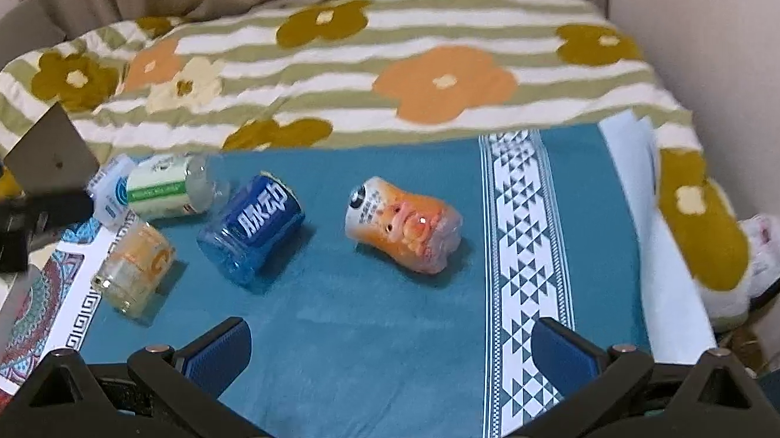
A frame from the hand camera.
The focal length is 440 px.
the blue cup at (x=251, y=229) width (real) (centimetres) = 6
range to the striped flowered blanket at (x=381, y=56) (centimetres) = 94
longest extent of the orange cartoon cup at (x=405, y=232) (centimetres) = 10
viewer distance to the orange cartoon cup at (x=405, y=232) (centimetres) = 33
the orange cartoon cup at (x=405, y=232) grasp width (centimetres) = 5
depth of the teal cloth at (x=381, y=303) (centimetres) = 35
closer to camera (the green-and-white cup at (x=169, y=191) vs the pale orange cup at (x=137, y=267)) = pale orange cup
